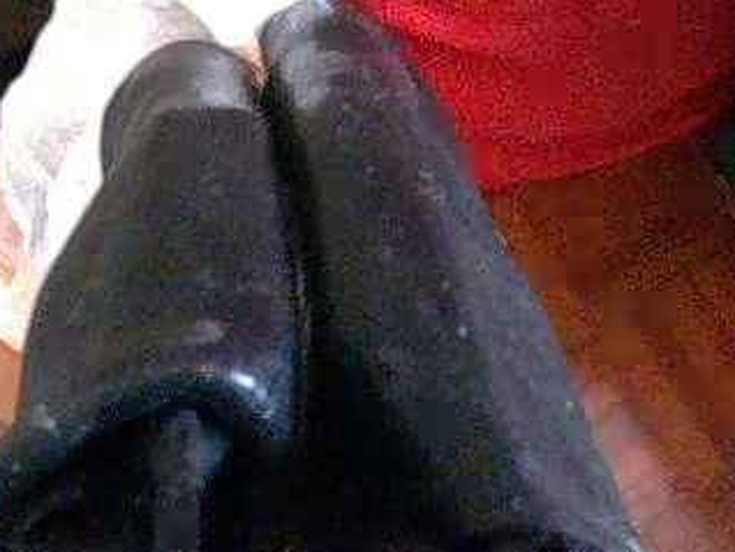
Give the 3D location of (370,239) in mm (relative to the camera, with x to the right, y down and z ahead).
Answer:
(0, -2, 60)

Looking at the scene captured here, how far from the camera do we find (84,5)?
10.9 centimetres

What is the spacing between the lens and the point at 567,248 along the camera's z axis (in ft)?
2.407

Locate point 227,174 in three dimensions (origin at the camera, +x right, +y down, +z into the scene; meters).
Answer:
(-0.009, -0.006, 0.058)

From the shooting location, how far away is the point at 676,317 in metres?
0.742

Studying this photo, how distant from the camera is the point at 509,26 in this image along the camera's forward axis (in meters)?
0.417

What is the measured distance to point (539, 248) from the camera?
728mm

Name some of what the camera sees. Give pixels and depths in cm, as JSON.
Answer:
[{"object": "wood floor", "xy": [650, 296], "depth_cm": 74.1}]

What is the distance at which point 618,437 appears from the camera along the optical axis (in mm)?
719

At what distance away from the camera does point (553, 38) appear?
43.9cm

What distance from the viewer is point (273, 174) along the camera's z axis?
2.48 inches

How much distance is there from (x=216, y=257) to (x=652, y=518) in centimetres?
71.0
